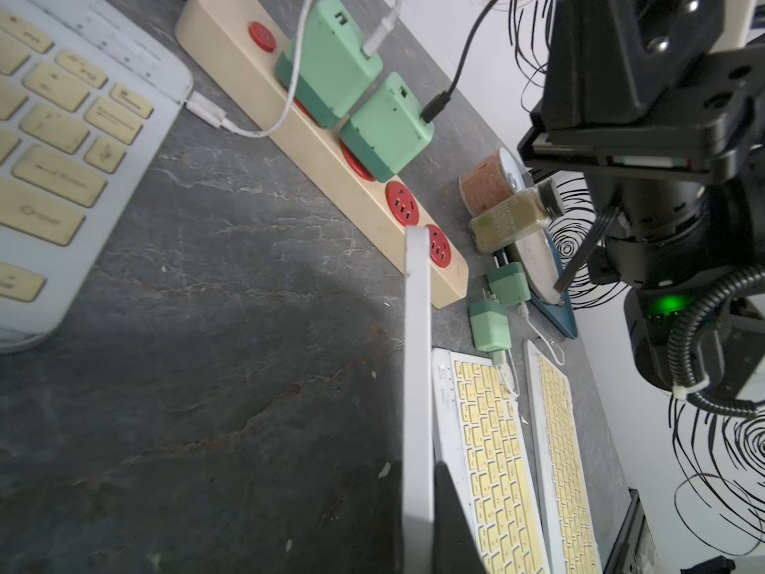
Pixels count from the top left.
With depth measured from the camera, does `depth(the can at [495, 180]) < depth(the green charger at [338, 72])` hold?
No.
If image x increased to the left instead, would the x of the can at [495, 180] minus the x of the green charger at [338, 72] be negative or positive?
Negative.
To push the can at [495, 180] toward the green charger at [338, 72], which side of the can at [495, 180] does my hand go on, right or left, from the camera's view?
Right.
Is it correct to say that the power strip at [214, 22] sits nearer to the camera than the can at [495, 180]?
Yes.
